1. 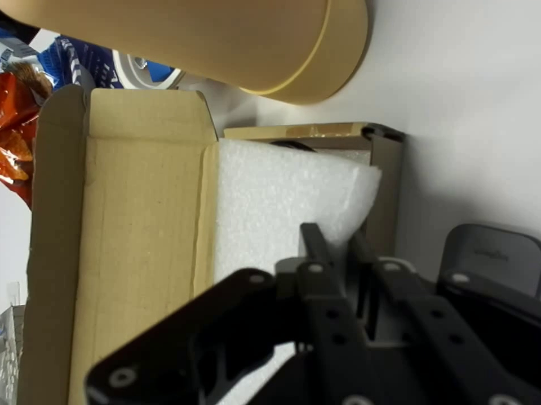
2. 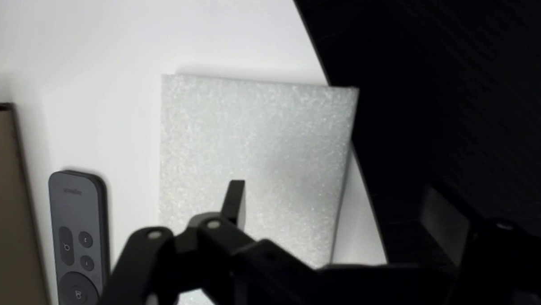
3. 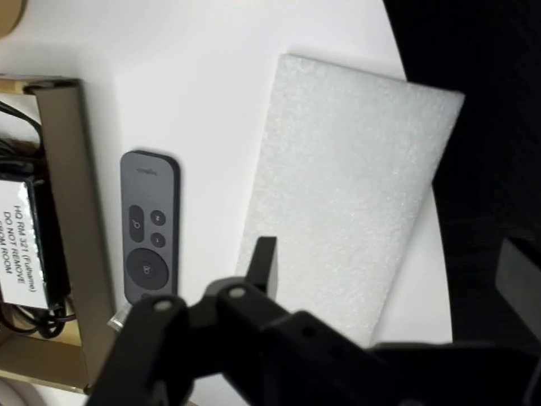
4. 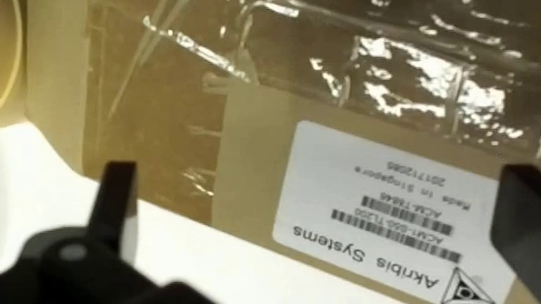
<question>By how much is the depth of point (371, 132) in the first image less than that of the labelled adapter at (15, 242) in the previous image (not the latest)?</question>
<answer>9.5 cm.</answer>
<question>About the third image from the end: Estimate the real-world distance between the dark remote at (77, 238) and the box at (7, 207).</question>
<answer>~5.8 cm.</answer>
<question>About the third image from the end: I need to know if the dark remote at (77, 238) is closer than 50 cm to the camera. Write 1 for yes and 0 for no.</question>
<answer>1</answer>
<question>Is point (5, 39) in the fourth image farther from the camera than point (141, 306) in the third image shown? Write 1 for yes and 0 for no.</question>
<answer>1</answer>
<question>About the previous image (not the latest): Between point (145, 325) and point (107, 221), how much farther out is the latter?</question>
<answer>~25.9 cm.</answer>
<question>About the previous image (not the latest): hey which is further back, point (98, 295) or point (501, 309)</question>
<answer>Point (501, 309).</answer>
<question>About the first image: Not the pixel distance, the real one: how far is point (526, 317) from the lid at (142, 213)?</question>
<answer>~27.7 cm.</answer>
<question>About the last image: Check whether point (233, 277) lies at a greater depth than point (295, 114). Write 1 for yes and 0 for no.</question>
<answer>1</answer>
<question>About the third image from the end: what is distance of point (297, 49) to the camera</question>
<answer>~18.5 cm.</answer>
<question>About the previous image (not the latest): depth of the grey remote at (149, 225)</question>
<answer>~33.8 cm.</answer>
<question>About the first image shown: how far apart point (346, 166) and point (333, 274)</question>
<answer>~6.0 cm.</answer>
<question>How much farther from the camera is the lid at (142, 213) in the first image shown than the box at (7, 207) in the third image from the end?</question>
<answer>7.6 cm.</answer>
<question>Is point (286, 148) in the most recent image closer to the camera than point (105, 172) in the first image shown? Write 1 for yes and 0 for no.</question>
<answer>1</answer>
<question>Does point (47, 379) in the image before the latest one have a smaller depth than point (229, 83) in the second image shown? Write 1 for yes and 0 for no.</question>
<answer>0</answer>
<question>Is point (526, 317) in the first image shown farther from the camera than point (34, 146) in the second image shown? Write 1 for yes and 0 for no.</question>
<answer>0</answer>
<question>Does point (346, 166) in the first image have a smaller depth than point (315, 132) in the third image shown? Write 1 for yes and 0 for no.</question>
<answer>1</answer>
